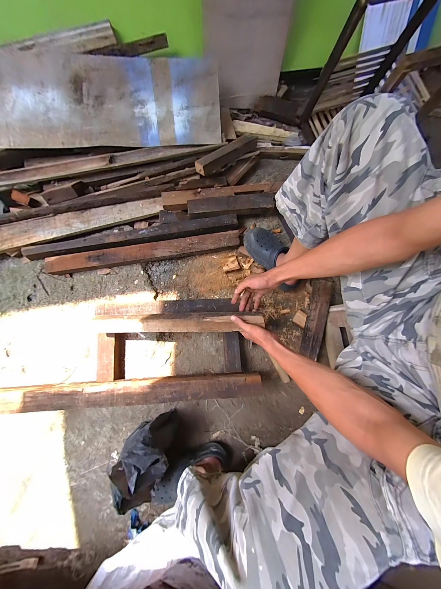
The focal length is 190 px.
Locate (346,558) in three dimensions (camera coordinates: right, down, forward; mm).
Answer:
(140, 292, 215)

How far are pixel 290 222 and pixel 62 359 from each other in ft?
2.970

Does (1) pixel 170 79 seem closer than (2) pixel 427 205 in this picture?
No

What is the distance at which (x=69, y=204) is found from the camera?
0.741 m

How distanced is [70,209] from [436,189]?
40.90 inches

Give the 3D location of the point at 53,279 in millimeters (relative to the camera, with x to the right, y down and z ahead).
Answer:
(-654, -60, 761)

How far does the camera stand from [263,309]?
0.750m

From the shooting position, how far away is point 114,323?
59.3cm

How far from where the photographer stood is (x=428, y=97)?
26.03 inches

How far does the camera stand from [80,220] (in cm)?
76.7

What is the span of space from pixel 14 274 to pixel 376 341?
1.192 meters

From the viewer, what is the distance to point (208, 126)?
30.26 inches

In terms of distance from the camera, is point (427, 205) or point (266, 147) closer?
point (427, 205)

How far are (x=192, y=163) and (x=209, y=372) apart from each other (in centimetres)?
81.0

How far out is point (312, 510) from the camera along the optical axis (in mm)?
241

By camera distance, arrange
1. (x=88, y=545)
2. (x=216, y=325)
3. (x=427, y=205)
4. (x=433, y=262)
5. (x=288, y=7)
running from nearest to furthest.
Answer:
1. (x=427, y=205)
2. (x=433, y=262)
3. (x=216, y=325)
4. (x=88, y=545)
5. (x=288, y=7)

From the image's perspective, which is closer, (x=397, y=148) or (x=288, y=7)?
(x=397, y=148)

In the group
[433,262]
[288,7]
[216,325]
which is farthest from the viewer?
[288,7]

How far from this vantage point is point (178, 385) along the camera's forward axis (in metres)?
0.603

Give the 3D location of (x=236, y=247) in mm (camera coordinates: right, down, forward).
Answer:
(65, -184, 771)

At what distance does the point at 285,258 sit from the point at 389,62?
91.0 centimetres

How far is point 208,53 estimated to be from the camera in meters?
0.792

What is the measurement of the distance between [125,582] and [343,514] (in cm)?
73.0
